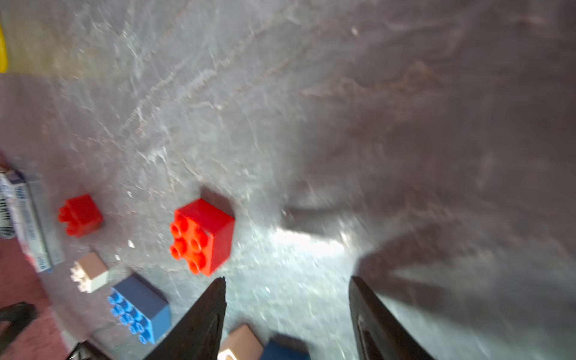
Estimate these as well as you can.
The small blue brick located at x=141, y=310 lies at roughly 19.4 cm from the camera.
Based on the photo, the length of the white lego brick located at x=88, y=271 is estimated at 4.1 cm.
